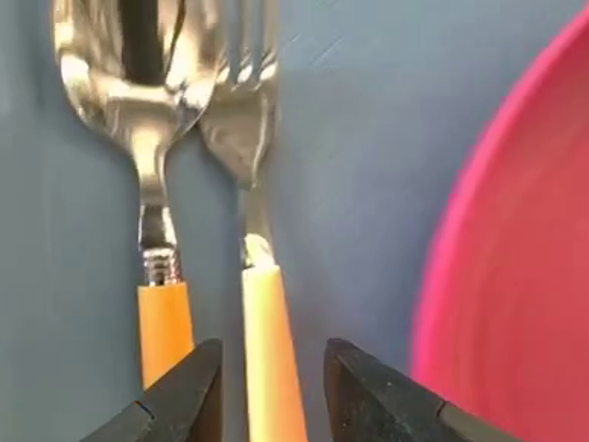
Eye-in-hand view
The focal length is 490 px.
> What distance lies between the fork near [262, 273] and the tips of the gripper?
Approximately 0.031m.
